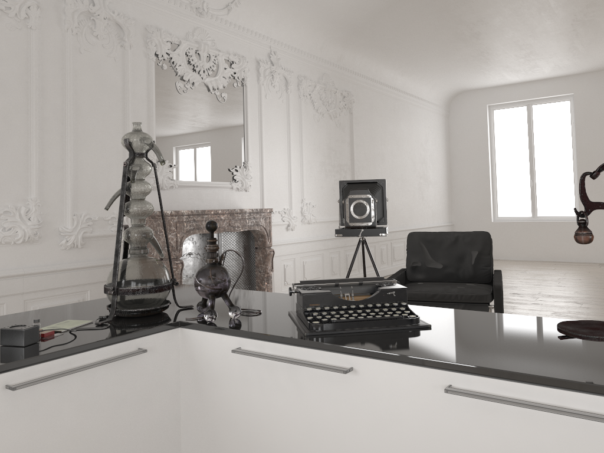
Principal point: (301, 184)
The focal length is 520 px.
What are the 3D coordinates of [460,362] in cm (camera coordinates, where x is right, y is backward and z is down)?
(34, -113, 38)

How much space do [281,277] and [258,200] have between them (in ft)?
3.56

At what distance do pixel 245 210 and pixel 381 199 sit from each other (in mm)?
1466

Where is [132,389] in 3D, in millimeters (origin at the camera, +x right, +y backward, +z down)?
(-482, -1481, 580)

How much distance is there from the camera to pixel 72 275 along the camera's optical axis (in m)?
4.43

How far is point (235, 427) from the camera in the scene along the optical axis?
1.49m

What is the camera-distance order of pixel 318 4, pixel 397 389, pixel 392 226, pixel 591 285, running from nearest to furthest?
1. pixel 397 389
2. pixel 318 4
3. pixel 591 285
4. pixel 392 226

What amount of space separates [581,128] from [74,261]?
392 inches

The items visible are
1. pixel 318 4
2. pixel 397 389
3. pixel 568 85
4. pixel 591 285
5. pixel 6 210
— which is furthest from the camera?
pixel 568 85

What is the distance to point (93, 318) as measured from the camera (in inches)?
67.0

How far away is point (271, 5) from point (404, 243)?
5.31m

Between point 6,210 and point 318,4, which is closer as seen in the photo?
point 6,210

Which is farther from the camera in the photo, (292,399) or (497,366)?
(292,399)

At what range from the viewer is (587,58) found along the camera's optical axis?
9488 millimetres

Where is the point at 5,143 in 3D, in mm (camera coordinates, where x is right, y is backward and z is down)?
(-2309, -4054, -320)

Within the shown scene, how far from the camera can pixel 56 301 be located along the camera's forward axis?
14.2ft

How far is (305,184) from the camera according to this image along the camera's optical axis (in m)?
7.34

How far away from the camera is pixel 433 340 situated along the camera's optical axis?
1315 millimetres

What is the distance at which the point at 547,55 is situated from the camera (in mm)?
9224

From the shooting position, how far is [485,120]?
38.4ft

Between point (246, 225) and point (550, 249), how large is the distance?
7.89 metres

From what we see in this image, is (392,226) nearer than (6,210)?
No

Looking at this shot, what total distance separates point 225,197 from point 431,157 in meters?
6.42
